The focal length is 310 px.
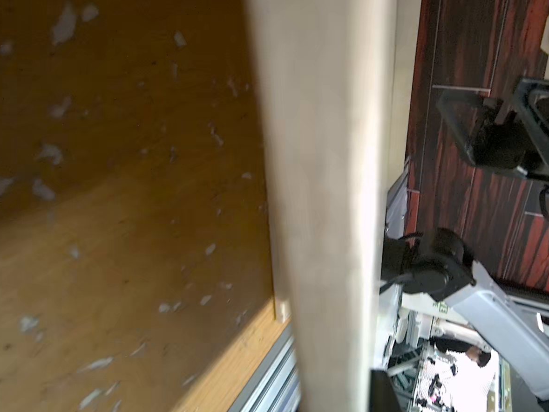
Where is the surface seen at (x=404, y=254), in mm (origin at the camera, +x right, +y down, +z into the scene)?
(187, 65, 418)

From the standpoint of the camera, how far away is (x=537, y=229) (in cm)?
58.5

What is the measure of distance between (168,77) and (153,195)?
0.165ft

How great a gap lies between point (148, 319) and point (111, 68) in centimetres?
10.6

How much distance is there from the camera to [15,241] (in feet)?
0.395

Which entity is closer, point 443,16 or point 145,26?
point 145,26

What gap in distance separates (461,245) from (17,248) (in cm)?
43.8

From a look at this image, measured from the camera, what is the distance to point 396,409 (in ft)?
0.237

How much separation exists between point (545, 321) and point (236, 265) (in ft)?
2.592

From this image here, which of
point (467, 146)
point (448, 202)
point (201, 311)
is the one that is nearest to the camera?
point (201, 311)

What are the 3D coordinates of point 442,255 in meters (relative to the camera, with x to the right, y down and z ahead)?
(0.219, 0.061, 0.372)

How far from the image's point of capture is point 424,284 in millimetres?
383

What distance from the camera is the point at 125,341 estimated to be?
161 mm

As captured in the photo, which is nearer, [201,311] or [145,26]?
[145,26]

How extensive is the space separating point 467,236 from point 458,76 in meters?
0.353

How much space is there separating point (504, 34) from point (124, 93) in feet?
2.032

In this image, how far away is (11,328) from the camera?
0.408ft

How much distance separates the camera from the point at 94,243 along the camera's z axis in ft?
0.463

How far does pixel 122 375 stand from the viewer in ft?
0.536

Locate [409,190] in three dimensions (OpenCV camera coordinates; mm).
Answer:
(332, -34, 717)

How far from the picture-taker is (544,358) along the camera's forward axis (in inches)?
13.90

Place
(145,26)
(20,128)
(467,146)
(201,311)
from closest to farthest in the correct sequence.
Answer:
1. (20,128)
2. (145,26)
3. (201,311)
4. (467,146)

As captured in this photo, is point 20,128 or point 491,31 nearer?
point 20,128
